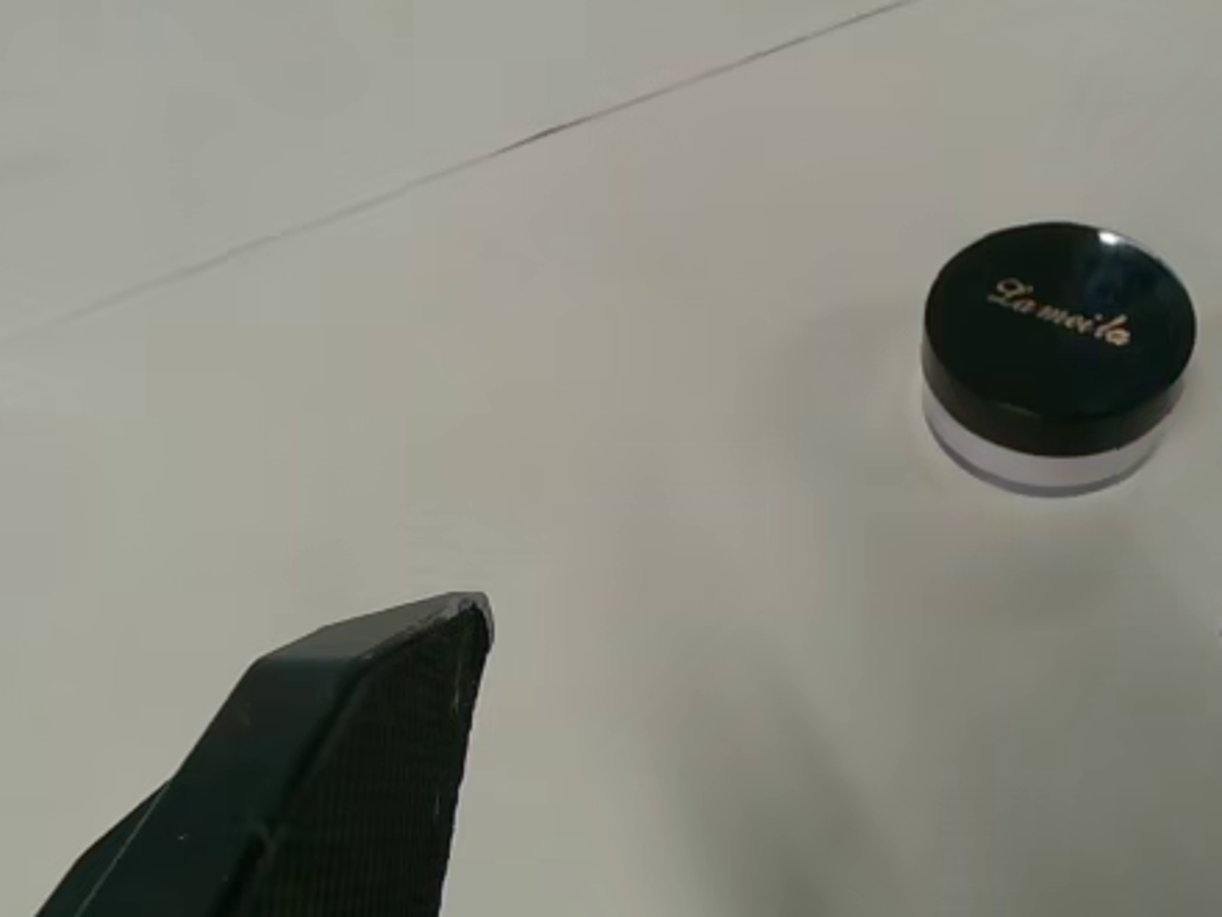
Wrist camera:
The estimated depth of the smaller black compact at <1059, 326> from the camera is 22.3 cm.
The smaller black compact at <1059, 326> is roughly 5.2 cm across.
